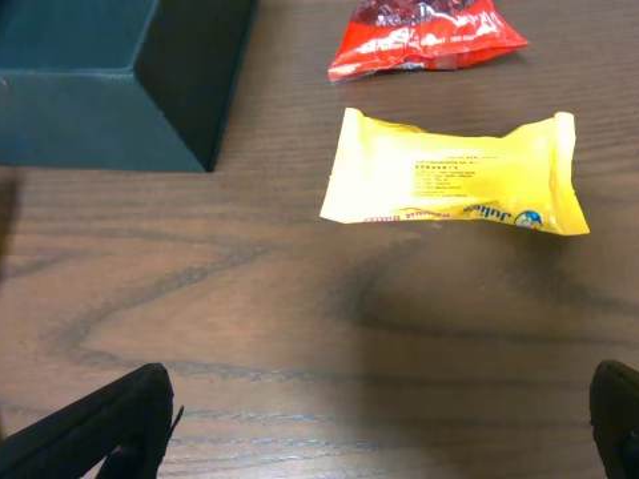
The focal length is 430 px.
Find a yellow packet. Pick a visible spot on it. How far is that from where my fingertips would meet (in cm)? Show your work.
Where the fingertips would meet: pixel (373, 396), depth ≈ 9.5 cm
Yellow packet: pixel (451, 174), depth ≈ 20.9 cm
Ahead = object depth - fingertip depth = 20.9 - 9.5 = 11.4 cm
Right of the fingertips ≈ 3.8 cm
Down from the fingertips ≈ -6.5 cm
Straight-line distance = sqrt(ahead^2 + right^2 + down^2) = sqrt(11.4^2 + 3.8^2 + (-6.5)^2) = 13.7 cm
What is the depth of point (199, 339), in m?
0.209
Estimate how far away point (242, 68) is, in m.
0.276
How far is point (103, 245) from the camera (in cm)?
23.1
